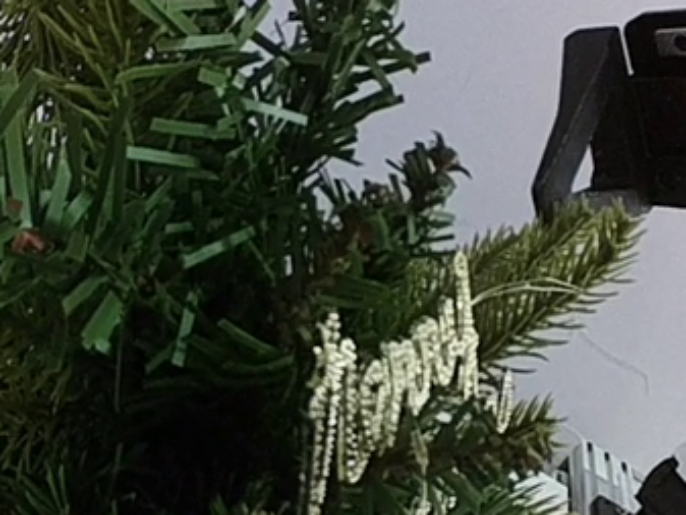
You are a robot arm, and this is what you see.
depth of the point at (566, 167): 19.2 centimeters.
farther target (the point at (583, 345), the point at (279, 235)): The point at (583, 345).
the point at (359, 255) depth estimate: 11.7 centimeters.
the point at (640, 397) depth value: 77.9 centimeters.
